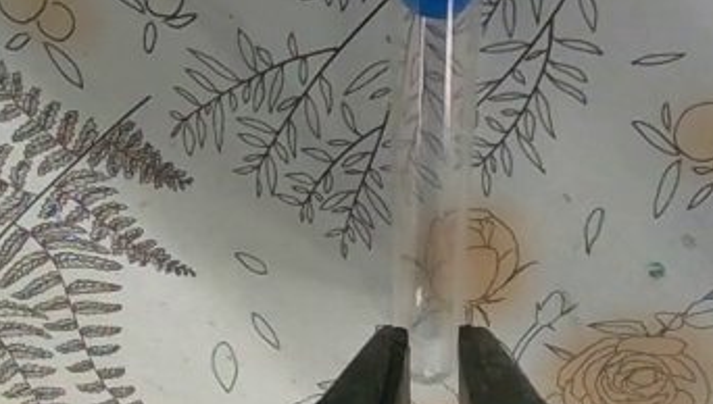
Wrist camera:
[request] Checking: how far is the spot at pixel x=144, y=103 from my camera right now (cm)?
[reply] approximately 15.3 cm
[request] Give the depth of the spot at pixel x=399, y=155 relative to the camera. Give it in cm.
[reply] approximately 14.7 cm
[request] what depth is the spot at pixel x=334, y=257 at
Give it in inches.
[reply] approximately 6.3 in
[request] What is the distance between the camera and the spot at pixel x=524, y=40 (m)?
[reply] approximately 0.133 m
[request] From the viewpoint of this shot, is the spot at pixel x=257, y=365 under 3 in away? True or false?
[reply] false
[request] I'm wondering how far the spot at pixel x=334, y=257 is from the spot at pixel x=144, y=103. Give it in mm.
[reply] approximately 41 mm
